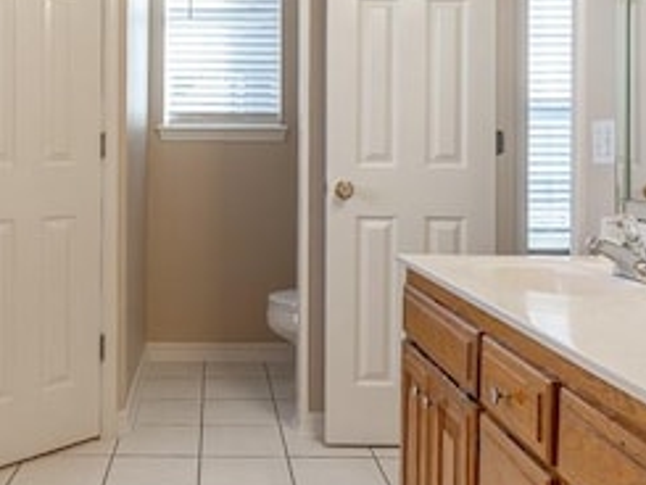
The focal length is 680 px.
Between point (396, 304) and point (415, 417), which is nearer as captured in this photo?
point (415, 417)

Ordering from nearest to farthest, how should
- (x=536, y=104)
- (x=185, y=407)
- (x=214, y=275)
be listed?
(x=536, y=104)
(x=185, y=407)
(x=214, y=275)

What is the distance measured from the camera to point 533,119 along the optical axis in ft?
7.59

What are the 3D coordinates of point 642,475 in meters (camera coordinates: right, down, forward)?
(0.36, 0.26, 0.92)

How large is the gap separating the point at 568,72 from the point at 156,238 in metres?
2.02

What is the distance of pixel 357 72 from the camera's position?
239 centimetres

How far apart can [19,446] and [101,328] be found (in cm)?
47

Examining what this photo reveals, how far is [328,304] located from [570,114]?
101cm

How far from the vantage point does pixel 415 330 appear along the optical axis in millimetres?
1740

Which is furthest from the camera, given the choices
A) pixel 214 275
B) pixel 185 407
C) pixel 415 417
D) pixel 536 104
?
pixel 214 275

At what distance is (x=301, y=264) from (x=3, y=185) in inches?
43.0

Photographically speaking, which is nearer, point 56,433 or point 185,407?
point 56,433

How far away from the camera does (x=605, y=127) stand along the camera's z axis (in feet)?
6.14

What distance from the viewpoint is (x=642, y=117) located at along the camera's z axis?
168 cm

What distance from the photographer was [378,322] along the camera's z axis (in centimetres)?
254

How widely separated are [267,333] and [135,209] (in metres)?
0.98

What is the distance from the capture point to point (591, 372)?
102cm

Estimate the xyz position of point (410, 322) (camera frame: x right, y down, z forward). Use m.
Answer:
(0.19, 0.18, 1.79)

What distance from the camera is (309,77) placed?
8.13 feet

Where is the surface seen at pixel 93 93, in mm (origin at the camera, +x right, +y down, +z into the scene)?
(-830, -535, 2295)

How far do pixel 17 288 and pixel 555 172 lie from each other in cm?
175

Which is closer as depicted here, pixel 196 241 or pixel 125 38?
pixel 125 38

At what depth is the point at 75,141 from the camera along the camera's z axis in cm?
228
